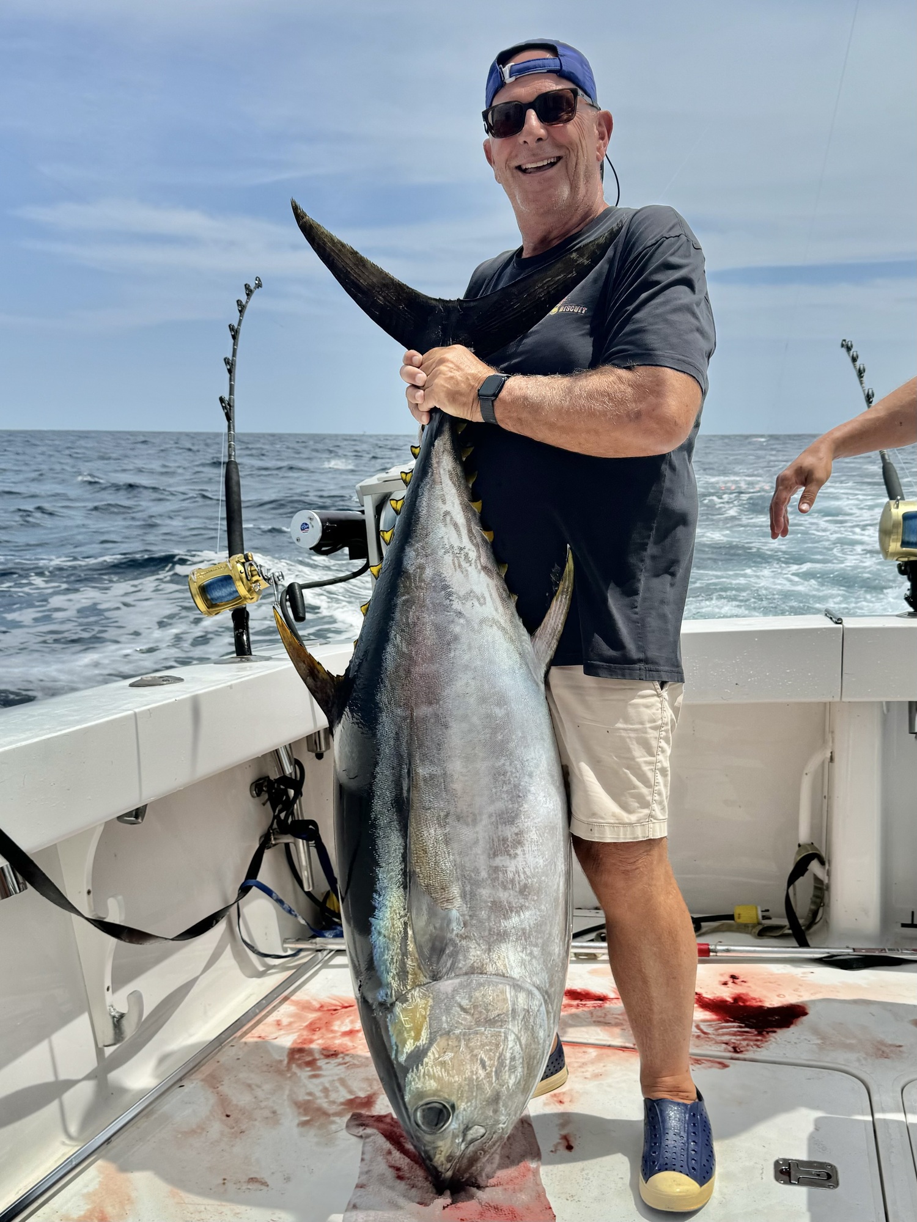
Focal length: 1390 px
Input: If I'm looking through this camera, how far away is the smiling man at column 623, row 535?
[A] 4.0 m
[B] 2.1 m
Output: [B] 2.1 m
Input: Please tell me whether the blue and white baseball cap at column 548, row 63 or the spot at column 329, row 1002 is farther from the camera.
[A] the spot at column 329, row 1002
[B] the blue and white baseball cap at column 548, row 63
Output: [A] the spot at column 329, row 1002
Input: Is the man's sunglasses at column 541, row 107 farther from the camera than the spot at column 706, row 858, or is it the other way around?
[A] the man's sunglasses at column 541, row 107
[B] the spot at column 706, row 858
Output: [B] the spot at column 706, row 858
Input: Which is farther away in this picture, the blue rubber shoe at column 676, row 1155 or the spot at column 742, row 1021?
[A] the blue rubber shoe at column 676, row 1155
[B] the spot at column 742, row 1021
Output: [B] the spot at column 742, row 1021
